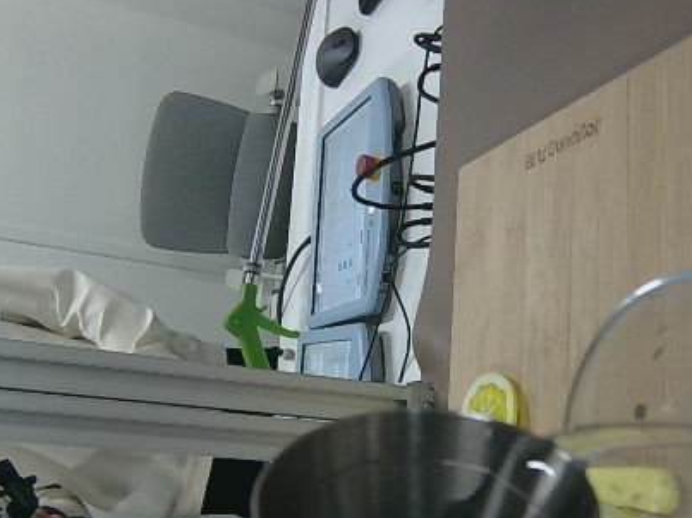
Is it more than 6 meters from the camera to the spot at pixel (62, 160)? Return a boolean.
=> false
Is it more than 0.3 meters from the camera to the spot at pixel (323, 409)? Return a boolean.
=> true
Is it more than 1.5 meters from the camera to the spot at pixel (411, 261)? Return a boolean.
=> false
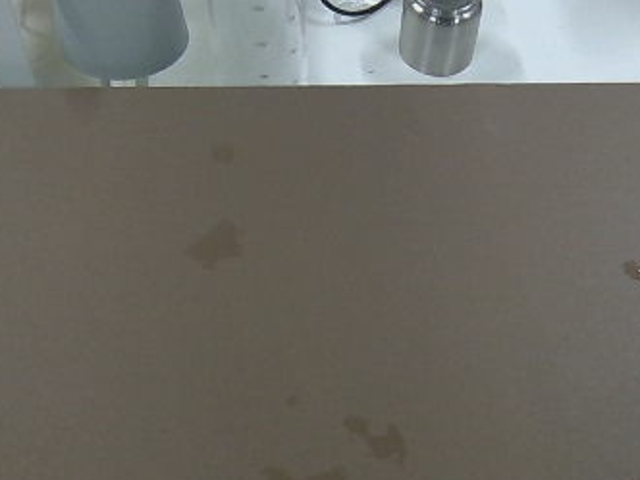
Is it more than 0.27 meters from the camera to the spot at pixel (452, 426)? Return a boolean.
=> true
Is it more than 0.22 meters from the camera to the spot at pixel (118, 241)? Return a boolean.
=> true
Is it more than 0.8 meters from the camera to the spot at pixel (29, 186)? Return a boolean.
=> false
